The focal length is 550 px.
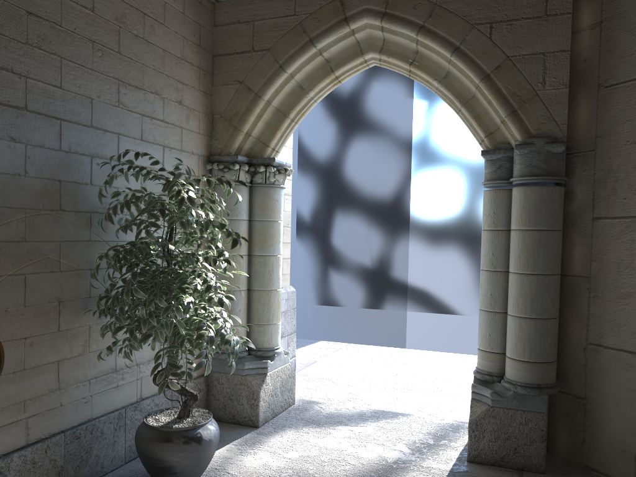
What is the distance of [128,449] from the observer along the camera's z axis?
9.61ft

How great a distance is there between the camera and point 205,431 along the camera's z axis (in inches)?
103

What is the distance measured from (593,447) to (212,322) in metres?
2.12

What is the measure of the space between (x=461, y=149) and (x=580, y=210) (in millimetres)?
1966

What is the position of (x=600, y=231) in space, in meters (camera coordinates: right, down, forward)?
(1.48, -0.17, 2.89)

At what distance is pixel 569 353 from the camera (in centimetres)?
307

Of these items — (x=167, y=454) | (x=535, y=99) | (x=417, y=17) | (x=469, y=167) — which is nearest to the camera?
(x=167, y=454)

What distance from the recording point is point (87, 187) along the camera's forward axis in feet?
8.57

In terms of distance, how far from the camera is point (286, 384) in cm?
387

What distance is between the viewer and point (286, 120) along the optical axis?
11.7 feet

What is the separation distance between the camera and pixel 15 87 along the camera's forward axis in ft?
7.32

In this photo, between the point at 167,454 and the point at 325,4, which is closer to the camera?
the point at 167,454

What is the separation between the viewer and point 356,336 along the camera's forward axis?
9697 millimetres

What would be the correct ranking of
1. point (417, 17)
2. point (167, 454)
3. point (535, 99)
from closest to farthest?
1. point (167, 454)
2. point (535, 99)
3. point (417, 17)

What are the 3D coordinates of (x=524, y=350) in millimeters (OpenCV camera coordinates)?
(1094, 458, 2914)

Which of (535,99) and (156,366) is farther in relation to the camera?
(535,99)

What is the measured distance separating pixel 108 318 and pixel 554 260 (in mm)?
2319

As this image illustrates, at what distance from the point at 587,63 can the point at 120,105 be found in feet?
8.14

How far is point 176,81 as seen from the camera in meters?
3.22

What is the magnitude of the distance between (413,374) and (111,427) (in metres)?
2.95

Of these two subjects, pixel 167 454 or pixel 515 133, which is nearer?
pixel 167 454

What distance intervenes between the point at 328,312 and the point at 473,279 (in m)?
5.23

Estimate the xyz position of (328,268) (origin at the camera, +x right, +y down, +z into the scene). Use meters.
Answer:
(0.10, 0.04, 5.32)
